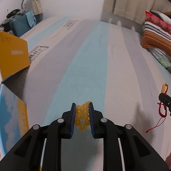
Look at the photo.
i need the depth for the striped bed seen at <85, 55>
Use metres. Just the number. 0.359
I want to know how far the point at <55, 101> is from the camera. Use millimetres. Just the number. 218
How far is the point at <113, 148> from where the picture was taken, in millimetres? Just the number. 42
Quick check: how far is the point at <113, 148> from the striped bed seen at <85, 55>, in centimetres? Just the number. 36.8
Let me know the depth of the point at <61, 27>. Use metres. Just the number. 0.584
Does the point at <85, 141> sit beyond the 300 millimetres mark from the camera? no
